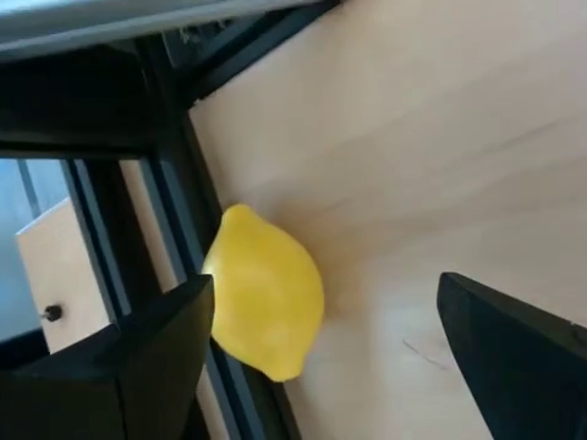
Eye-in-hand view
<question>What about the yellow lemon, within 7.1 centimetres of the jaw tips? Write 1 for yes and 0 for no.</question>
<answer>1</answer>
